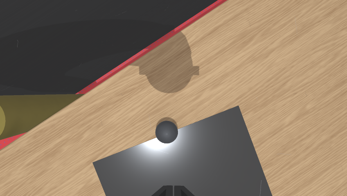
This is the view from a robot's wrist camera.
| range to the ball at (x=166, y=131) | 42.8 cm. |
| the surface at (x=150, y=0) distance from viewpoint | 69.4 cm. |
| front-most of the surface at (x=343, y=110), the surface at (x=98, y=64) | The surface at (x=343, y=110). |
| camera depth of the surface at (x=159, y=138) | 43.6 cm. |
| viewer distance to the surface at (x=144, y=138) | 47.1 cm. |
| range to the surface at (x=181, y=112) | 47.3 cm. |
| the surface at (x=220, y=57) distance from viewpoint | 47.4 cm. |
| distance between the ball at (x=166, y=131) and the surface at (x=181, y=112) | 6.2 cm. |
